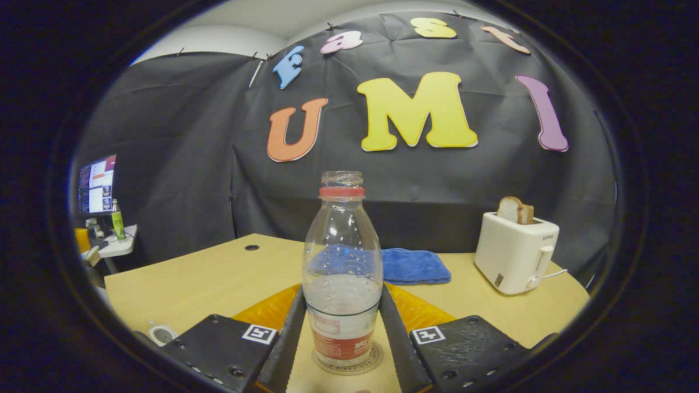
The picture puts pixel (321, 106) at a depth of 63.2 cm.
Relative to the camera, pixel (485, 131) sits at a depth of 38.0 cm.
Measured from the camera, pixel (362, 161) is 55.3 cm away.
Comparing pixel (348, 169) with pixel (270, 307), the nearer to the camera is pixel (270, 307).
